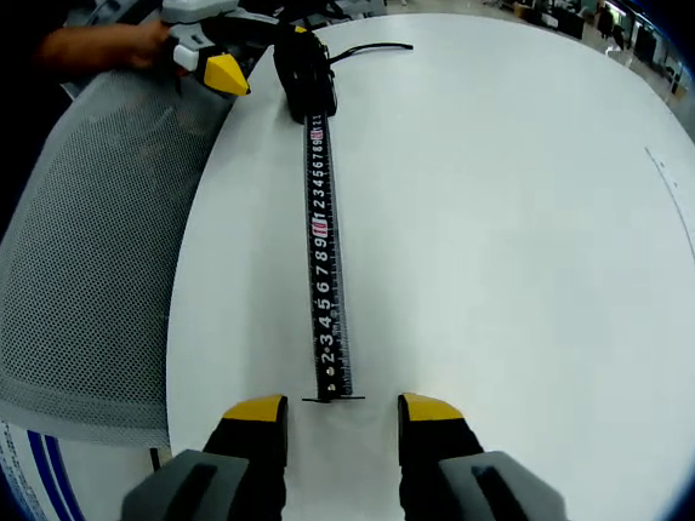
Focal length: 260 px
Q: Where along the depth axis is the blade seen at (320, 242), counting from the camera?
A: 16.1 centimetres
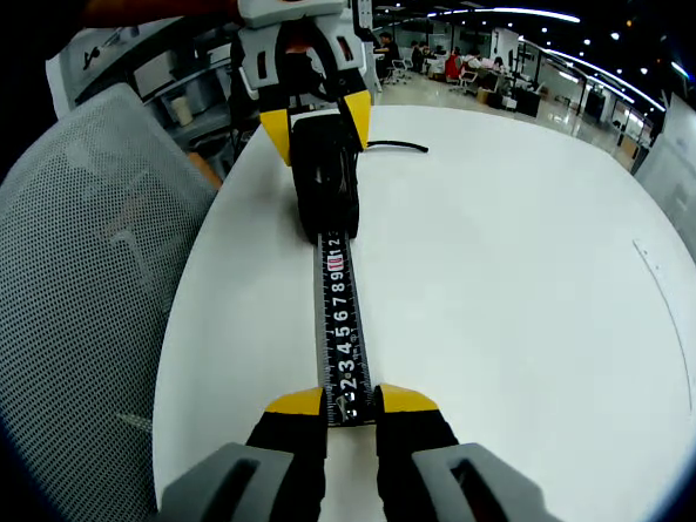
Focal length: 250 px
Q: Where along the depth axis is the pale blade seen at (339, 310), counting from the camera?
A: 14.3 centimetres
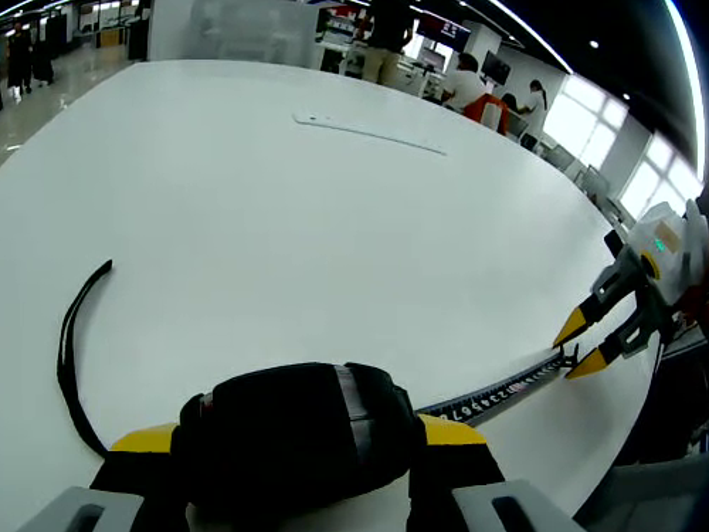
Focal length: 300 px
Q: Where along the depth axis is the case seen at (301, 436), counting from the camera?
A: 6.9 centimetres
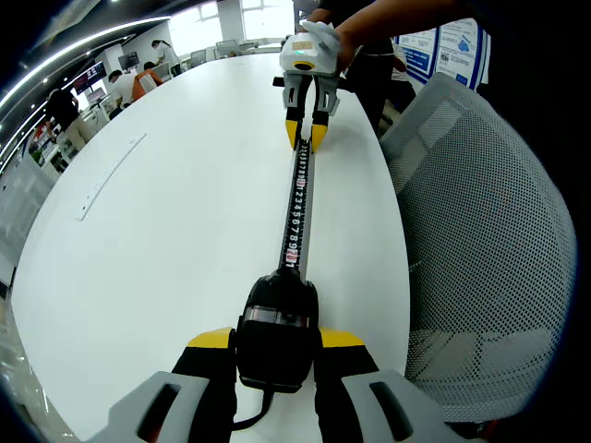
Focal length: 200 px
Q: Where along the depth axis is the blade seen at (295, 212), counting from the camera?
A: 23.0 centimetres
